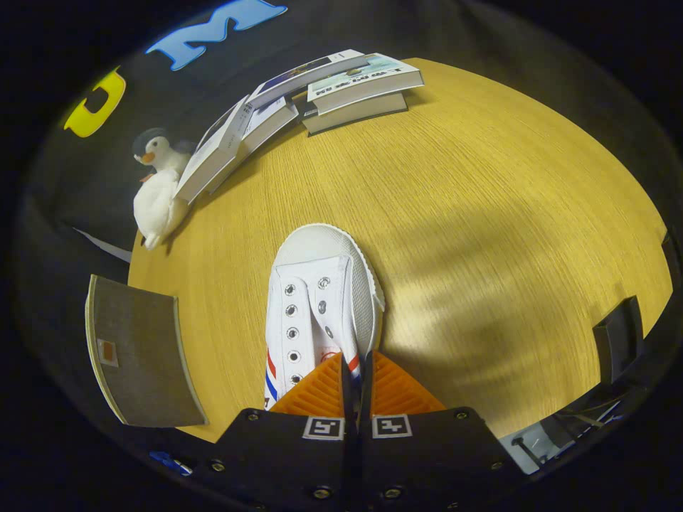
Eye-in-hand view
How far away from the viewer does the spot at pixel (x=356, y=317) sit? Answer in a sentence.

I'd estimate 138 mm.

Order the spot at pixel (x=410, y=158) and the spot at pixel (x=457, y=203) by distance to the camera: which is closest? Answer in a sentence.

The closer one is the spot at pixel (x=457, y=203).

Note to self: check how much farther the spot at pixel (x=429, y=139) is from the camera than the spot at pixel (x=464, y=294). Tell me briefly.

61 mm behind.

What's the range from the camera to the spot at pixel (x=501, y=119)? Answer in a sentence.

It's about 189 mm away.

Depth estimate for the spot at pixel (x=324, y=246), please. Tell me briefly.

171 mm.

